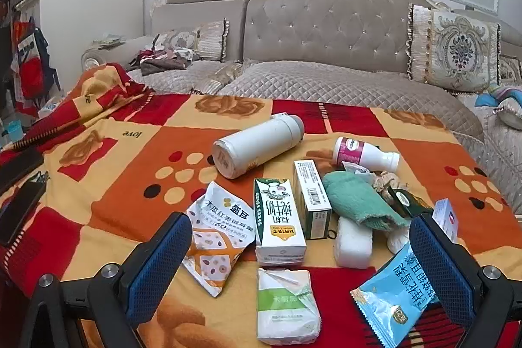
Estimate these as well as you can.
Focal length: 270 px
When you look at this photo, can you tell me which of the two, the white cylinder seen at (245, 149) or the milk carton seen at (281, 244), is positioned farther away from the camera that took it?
the white cylinder
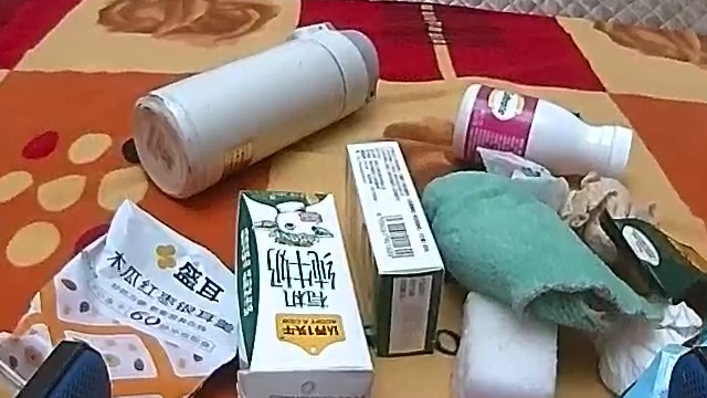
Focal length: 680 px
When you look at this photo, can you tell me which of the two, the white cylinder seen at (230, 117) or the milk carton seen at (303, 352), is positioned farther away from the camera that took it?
the white cylinder
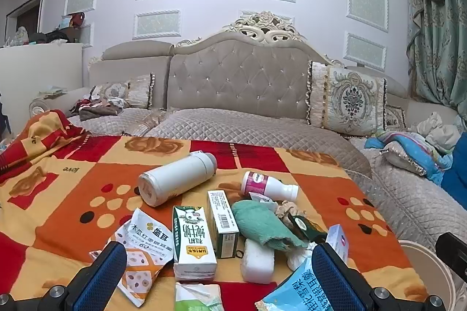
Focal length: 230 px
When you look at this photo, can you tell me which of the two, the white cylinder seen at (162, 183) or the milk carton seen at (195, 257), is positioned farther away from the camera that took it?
the white cylinder
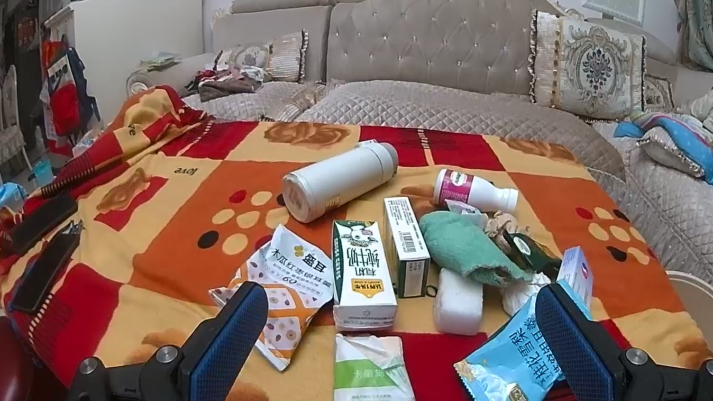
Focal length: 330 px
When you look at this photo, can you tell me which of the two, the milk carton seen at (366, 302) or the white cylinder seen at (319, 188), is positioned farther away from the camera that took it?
the white cylinder
